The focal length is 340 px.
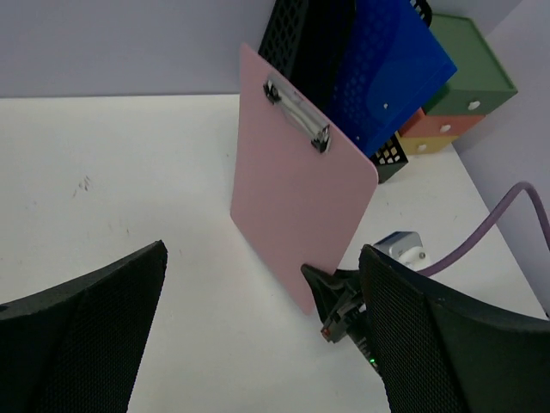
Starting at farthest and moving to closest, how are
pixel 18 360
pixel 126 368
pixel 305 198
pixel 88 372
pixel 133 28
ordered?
pixel 133 28 > pixel 305 198 > pixel 126 368 > pixel 88 372 > pixel 18 360

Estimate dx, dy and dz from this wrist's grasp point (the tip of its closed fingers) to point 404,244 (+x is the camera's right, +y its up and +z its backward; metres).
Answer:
(0.120, -0.014, -0.145)

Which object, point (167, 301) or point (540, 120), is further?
point (540, 120)

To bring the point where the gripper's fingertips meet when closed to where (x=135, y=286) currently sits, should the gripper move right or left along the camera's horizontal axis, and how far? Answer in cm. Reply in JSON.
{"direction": "left", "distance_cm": 4.2}

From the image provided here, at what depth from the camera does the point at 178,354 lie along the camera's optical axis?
47.3cm

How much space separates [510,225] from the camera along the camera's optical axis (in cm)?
80.5

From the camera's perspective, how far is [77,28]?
0.49m

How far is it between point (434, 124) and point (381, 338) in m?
0.67

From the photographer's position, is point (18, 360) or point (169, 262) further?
point (169, 262)

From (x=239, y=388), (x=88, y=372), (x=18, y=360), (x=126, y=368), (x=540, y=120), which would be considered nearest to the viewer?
(x=18, y=360)

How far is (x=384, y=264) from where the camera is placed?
11.5cm

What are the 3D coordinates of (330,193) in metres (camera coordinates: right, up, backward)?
(0.057, 0.015, -0.336)

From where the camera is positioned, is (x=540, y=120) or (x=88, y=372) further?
(x=540, y=120)

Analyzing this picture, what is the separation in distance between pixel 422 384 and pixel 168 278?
1.558ft

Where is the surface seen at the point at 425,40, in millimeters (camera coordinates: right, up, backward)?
(199, 219, -435)

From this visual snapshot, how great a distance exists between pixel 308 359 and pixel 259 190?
0.28 metres

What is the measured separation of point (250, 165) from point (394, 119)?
23.7cm

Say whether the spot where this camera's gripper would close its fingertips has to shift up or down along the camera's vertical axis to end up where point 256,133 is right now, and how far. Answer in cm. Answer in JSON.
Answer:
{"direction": "up", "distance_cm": 10.8}

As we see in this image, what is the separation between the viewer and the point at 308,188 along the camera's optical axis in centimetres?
36.3

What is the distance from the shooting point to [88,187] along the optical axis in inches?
20.88

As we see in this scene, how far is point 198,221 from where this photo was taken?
565 millimetres

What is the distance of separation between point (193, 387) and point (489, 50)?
82.1 centimetres

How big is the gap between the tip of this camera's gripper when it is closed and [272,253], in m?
0.36

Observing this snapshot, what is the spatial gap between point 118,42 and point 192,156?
21.2 cm

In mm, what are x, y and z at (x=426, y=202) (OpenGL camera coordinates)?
(344, 14, -753)

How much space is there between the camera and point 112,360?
0.10 m

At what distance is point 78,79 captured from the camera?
1.858 feet
